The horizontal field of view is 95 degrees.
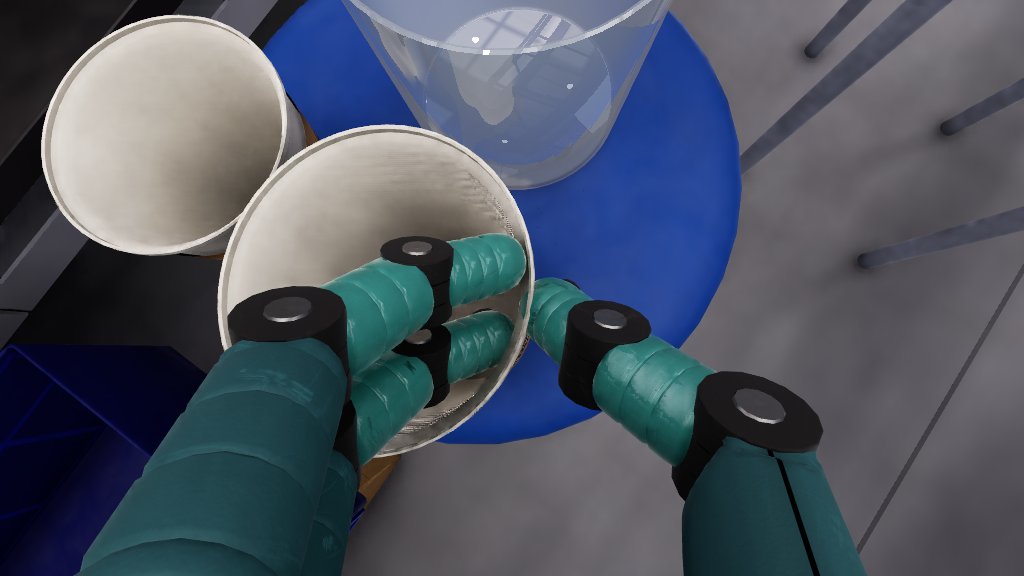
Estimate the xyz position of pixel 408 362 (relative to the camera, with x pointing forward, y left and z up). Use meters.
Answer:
(0.106, 0.023, -0.017)

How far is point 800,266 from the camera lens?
818 millimetres

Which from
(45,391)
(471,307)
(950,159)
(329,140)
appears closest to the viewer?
(329,140)

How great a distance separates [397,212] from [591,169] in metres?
0.139

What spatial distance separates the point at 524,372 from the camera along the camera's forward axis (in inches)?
10.33

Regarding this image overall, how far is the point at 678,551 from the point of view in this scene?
0.766 m

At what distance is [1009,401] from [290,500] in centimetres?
111.9

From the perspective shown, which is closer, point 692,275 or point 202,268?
point 692,275

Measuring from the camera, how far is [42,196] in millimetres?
571

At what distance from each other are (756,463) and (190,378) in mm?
552

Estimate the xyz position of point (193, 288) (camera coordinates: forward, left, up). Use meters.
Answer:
(0.859, 0.578, -0.001)

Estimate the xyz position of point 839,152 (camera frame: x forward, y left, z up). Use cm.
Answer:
(84.1, -58.2, 24.1)

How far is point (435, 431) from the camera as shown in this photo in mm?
120

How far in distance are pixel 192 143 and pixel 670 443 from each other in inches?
9.74

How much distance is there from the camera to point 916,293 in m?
0.803

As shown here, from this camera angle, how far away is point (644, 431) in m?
0.091

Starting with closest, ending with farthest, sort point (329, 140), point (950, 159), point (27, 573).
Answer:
point (329, 140) < point (27, 573) < point (950, 159)

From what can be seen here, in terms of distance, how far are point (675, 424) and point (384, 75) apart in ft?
0.913

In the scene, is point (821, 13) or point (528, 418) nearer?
point (528, 418)

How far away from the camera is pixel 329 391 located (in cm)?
6.7

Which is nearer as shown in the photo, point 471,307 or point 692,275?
point 471,307

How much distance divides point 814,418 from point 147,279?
106.5cm

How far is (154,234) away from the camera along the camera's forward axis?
0.634 ft
